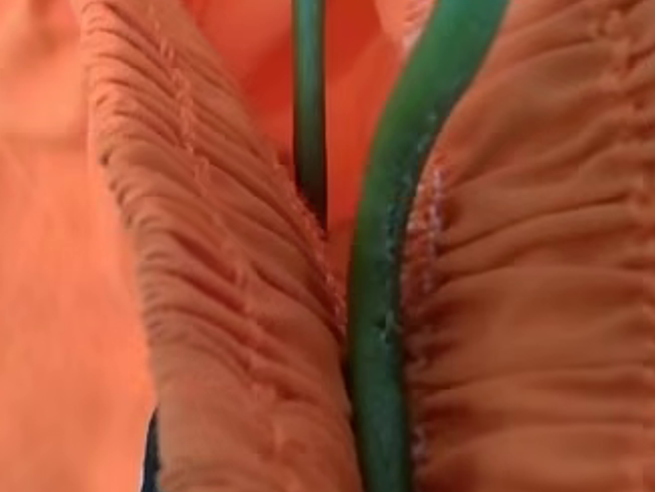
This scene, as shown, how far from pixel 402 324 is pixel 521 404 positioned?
0.053ft

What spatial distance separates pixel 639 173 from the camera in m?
0.085

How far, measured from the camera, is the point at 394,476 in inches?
3.36

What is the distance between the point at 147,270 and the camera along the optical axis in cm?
8.0

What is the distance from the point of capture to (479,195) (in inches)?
3.58

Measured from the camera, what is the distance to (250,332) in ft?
0.270

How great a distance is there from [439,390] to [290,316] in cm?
1.8

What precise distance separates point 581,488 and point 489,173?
0.114 ft

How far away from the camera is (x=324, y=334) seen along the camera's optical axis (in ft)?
0.301

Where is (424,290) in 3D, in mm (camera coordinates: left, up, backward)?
(-11, -5, -92)

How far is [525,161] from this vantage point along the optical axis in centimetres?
9.0

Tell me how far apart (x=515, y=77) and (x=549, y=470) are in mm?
43

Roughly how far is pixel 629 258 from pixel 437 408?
0.082 ft

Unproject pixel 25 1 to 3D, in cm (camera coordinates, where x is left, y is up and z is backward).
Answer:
(6.5, 5.3, -16.3)

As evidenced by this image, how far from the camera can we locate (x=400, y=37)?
0.422 feet

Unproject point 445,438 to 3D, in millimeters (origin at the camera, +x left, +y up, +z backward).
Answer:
(-12, -20, -86)

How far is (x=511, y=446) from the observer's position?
0.081m

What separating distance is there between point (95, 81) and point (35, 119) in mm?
89
